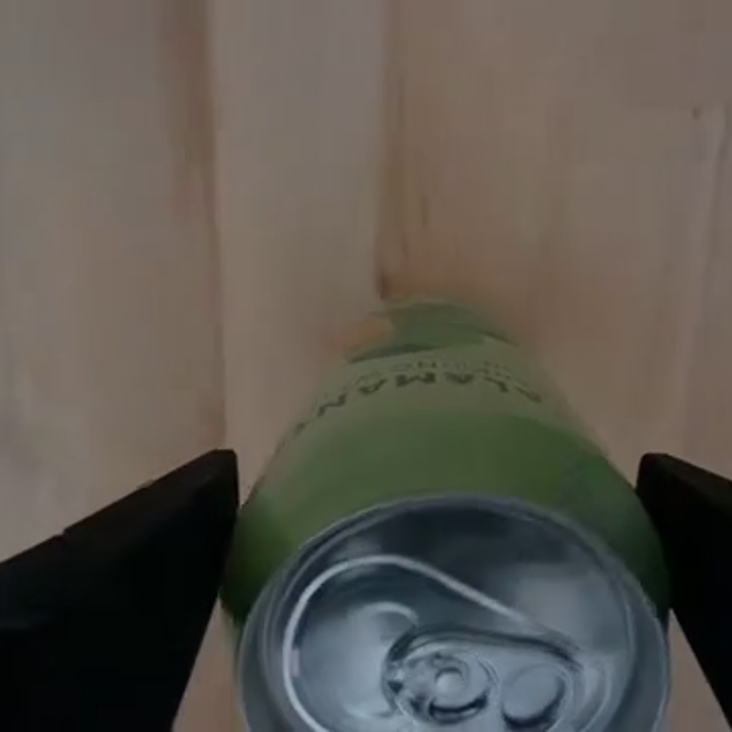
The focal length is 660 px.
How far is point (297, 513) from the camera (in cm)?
8.2
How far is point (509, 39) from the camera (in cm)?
17.5
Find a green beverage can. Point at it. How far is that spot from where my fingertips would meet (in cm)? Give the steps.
Where the fingertips would meet: at (445, 487), depth ~ 11.0 cm
Green beverage can: at (446, 588), depth ~ 7.9 cm
Ahead = object depth - fingertip depth = 7.9 - 11.0 = -3.1 cm
Right of the fingertips ~ -0.3 cm
Down from the fingertips ~ 0.7 cm
Distance = sqrt(ahead**2 + right**2 + down**2) = sqrt((-3.1)**2 + (-0.3)**2 + 0.7**2) = 3.2 cm
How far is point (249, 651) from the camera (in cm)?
8.1
